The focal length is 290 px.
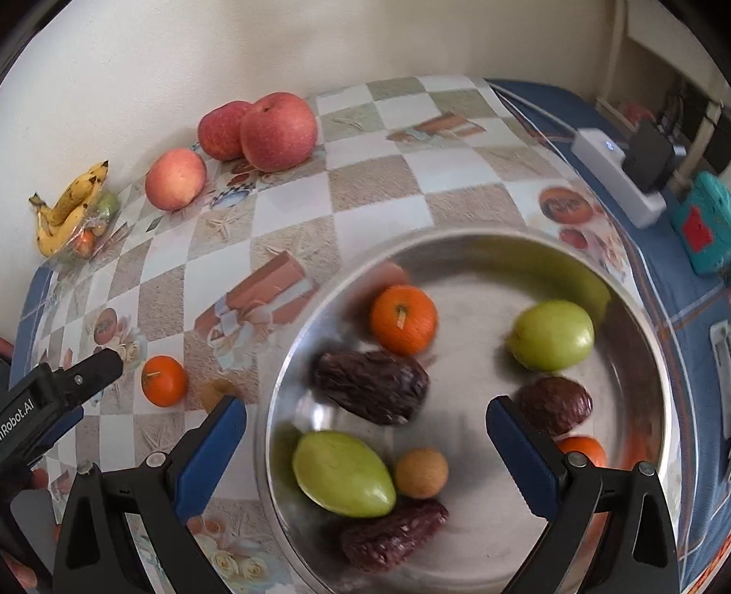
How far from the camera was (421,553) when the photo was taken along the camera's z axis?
105 millimetres

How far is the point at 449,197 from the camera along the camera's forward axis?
0.620 feet

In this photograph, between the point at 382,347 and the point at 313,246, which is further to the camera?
the point at 313,246

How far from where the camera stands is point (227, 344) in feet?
0.576

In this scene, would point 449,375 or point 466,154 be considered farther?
point 466,154

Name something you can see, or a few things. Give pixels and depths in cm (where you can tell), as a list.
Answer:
- round tan fruit [420, 473]: 11.0 cm
- loose orange [163, 380]: 14.5 cm
- white power strip [615, 175]
- metal bowl [459, 234]: 14.8 cm

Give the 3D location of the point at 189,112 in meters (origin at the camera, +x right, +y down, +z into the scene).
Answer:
(-0.243, -0.262, 0.289)

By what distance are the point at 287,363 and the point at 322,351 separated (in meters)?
0.021

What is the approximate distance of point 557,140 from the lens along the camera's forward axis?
0.742ft

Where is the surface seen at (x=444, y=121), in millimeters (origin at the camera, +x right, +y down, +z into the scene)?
(81, -182, 253)

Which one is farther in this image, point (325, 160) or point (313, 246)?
point (325, 160)

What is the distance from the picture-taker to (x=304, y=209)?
0.207 metres

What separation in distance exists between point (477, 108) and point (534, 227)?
7.30 inches

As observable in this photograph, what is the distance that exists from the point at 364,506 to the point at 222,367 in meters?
0.125

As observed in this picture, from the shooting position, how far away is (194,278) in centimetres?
20.1

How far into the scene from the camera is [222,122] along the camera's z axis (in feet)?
0.770

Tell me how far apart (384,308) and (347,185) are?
0.385 ft

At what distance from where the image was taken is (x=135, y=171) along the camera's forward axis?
0.325 meters
